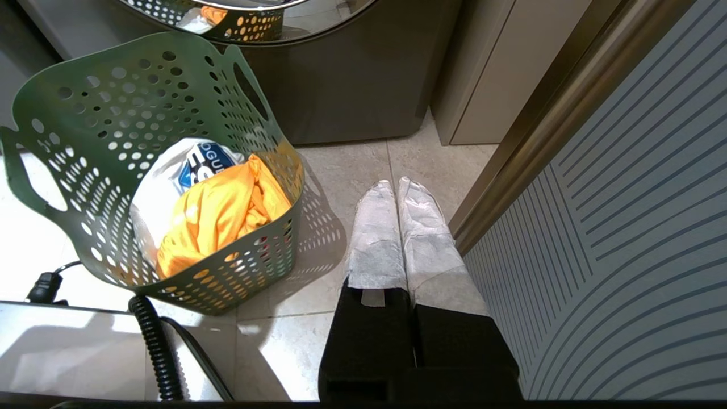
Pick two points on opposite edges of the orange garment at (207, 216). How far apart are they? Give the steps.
Real span ~ 21.0 cm
Opposite edges: (161, 242), (275, 179)
Span in pixels = sqrt((275 - 161)**2 + (242 - 179)**2) = 130 px
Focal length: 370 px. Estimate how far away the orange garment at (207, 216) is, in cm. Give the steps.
Depth = focal length * real span / span in pixels = 370 * 21.0 / 130 = 59.8 cm
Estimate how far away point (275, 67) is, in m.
0.64
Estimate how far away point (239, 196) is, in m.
0.61
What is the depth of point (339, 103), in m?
0.74
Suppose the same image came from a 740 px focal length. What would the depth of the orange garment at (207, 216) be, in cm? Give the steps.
Depth = focal length * real span / span in pixels = 740 * 21.0 / 130 = 119.5 cm
